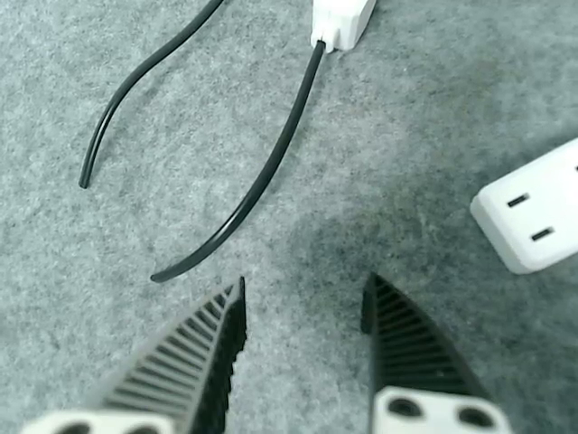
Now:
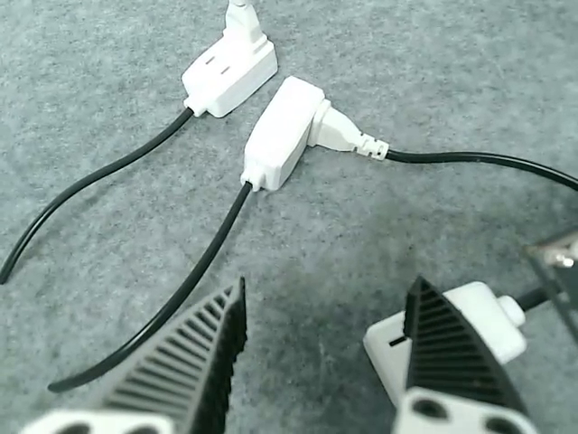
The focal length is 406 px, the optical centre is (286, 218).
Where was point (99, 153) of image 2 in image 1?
[147, 38]
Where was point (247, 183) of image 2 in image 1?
[319, 42]
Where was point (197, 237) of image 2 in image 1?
[269, 115]
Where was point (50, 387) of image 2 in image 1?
[152, 278]
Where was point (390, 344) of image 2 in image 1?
[509, 204]
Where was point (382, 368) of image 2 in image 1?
[500, 231]
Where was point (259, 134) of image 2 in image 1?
out of view
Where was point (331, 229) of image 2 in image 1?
[422, 86]
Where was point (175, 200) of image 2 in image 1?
[238, 78]
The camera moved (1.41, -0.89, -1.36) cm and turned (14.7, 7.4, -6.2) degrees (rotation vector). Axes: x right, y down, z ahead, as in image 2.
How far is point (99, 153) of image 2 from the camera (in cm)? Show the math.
In image 1: (147, 38)
Lens distortion: small
With the camera's turn undone = (147, 38) rotated by (-14.7, -7.4, 6.2) degrees = (114, 131)
Shift in y = 131 - 153 = -22 px
Pixels from centre = 131 - 218 = -87 px
Depth = (focal length * move down - pixels from centre * move ahead) / shift = (406 * (-0.89) - (-87) * (-1.36)) / (-22) = (-361.34 - 118.32) / (-22) = -479.66 / (-22) = 21.8 cm
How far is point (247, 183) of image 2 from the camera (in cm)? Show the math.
In image 1: (319, 42)
Lens distortion: small
With the camera's turn undone = (319, 42) rotated by (-14.7, -7.4, 6.2) degrees = (278, 157)
Shift in x = 278 - 247 = 31 px
Pixels from centre = 278 - 286 = -8 px
Depth = (focal length * move right - pixels from centre * move ahead) / shift = (406 * 1.41 - (-8) * (-1.36)) / 31 = (572.46 - 10.88) / 31 = 561.58 / 31 = 18.1 cm
